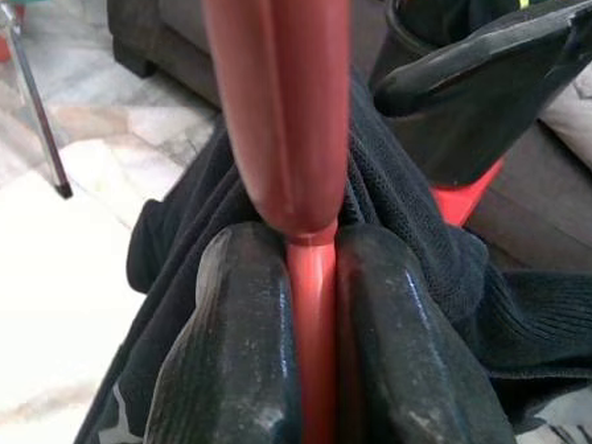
Of the spot at pixel (214, 218) and the spot at pixel (62, 393), the one sitting further away is the spot at pixel (62, 393).
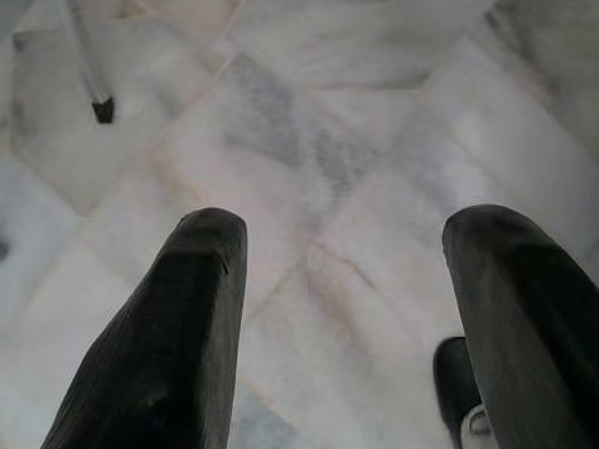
Of the spot at pixel (69, 309) and the spot at pixel (561, 280), the one sitting further away is the spot at pixel (69, 309).
